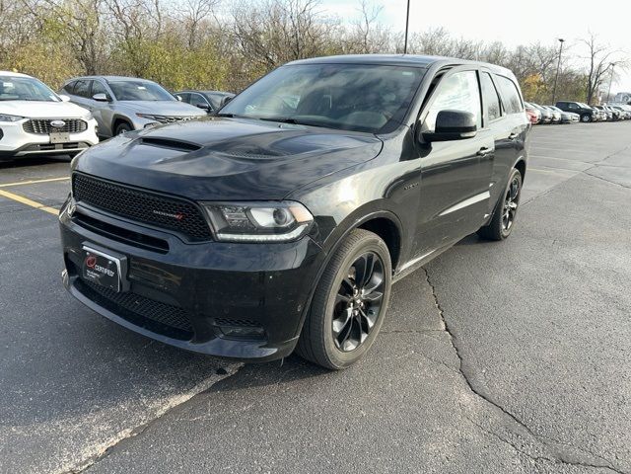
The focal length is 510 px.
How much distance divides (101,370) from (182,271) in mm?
942

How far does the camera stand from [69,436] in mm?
2262

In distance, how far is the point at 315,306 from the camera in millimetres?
2537

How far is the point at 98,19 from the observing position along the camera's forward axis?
24.8 meters

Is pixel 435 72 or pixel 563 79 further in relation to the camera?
pixel 563 79

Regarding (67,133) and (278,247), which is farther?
(67,133)

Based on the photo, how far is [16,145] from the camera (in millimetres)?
7988

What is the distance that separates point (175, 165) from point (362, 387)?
5.01 feet

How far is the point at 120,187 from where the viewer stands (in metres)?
2.53

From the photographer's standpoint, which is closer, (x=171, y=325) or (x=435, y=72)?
(x=171, y=325)

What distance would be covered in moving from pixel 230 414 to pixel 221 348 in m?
0.37

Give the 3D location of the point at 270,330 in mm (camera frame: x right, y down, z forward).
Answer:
(-212, 440, 2385)

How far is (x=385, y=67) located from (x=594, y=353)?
7.95 ft

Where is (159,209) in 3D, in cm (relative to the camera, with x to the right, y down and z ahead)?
(-74, -13, 240)

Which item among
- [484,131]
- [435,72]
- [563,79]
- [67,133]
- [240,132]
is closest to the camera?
[240,132]

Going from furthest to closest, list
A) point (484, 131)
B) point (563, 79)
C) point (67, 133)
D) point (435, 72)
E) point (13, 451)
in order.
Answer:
point (563, 79)
point (67, 133)
point (484, 131)
point (435, 72)
point (13, 451)

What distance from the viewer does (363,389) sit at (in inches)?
108

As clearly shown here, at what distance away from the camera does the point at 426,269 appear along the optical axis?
4.66 metres

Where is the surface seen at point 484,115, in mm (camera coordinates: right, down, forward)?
(1499, -1079, 4480)

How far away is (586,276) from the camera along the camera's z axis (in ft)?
15.4

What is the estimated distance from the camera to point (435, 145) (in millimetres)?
3438

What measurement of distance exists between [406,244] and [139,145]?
1.72 meters

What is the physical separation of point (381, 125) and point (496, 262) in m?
2.40
